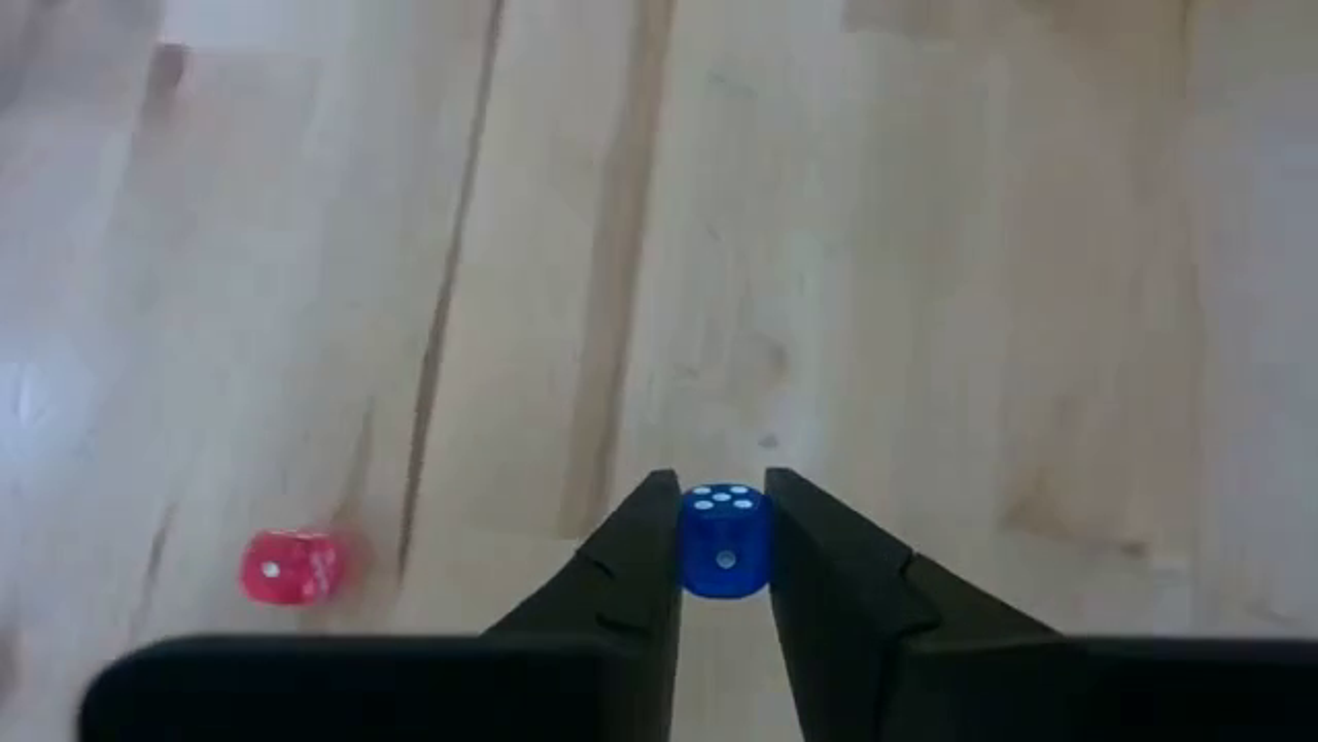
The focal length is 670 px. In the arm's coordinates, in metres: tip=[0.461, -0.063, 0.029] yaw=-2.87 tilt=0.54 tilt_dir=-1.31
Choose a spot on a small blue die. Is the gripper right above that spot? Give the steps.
Small blue die: pixel (721, 541)
Going straight down, the gripper lands at: (726, 493)
Error right in the picture ≈ -0.002 m
Error up in the picture ≈ -0.007 m
Picture right, in the arm's axes = (cos(yaw), sin(yaw)) = (cos(-2.87), sin(-2.87)) = (-0.963, -0.268)
Picture up, in the arm's axes = (-sin(yaw), cos(yaw)) = (0.268, -0.963)
Move = error right × picture right + error up × picture up = -0.002 × (-0.963, -0.268) + (-0.007) × (0.268, -0.963) = (0.000, 0.007) m
Target = tip + move = (0.461, -0.063) + (0.000, 0.007) = (0.461, -0.056) m
Length of the move = √(0.000² + 0.007²) = 0.007 m
Lined up (within 0.02 m)? 0.007 < 0.02, so yes
